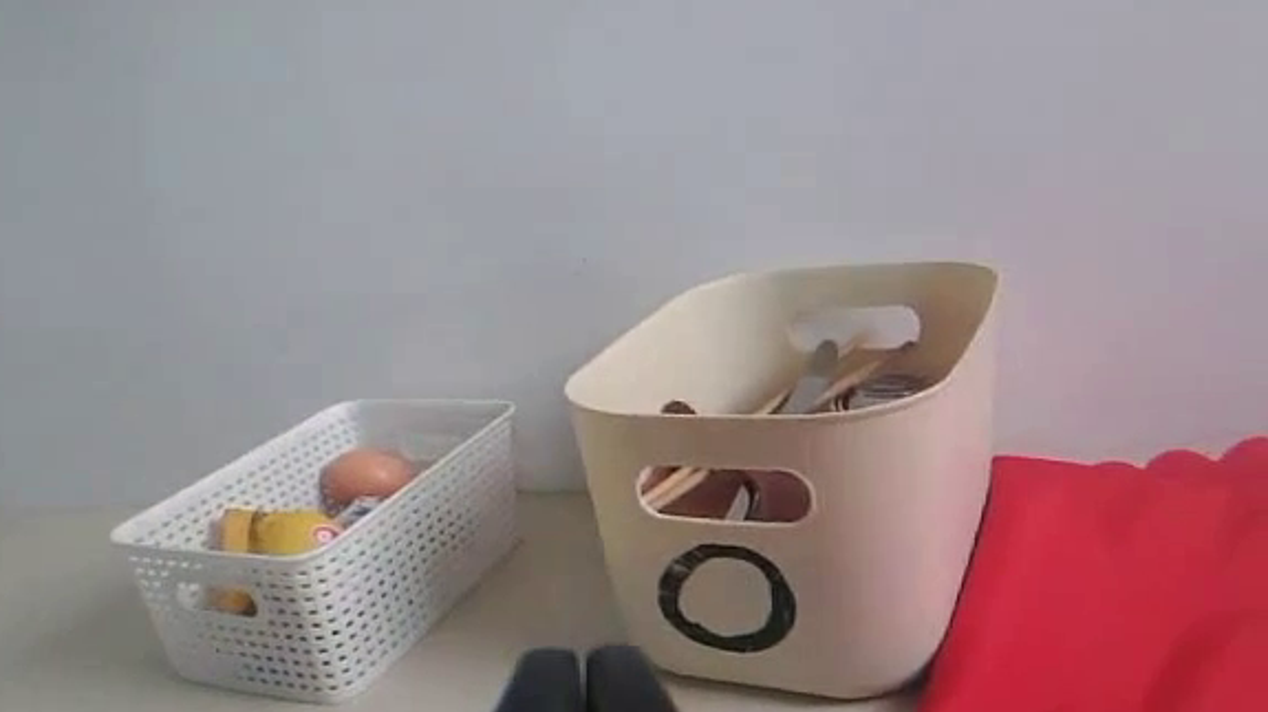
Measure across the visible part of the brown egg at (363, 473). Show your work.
Physical span ≈ 5.9 cm
Edges: (321, 482), (410, 465)
Apparent span = sqrt((410 - 321)^2 + (482 - 465)^2) = 91 px
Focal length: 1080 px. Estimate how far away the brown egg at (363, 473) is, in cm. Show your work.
Distance from the camera = focal length * physical span / apparent span = 1080 * 5.9 / 91 = 70.0 cm
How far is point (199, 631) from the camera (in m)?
0.581
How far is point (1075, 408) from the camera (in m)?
0.644
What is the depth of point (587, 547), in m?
0.681
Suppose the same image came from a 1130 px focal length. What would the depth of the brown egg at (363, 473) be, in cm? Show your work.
Distance from the camera = focal length * physical span / apparent span = 1130 * 5.9 / 91 = 73.3 cm
